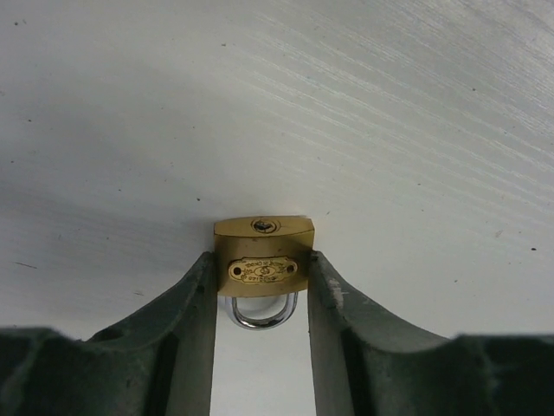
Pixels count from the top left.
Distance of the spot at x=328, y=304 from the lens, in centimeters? 9.1 centimeters
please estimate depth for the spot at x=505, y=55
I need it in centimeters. 11.5 centimeters
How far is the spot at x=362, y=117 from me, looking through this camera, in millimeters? 121 millimeters
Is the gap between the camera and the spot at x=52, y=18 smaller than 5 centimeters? No
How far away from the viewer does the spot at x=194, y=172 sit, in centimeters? 12.6 centimeters
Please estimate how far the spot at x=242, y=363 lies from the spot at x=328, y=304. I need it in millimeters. 121 millimeters
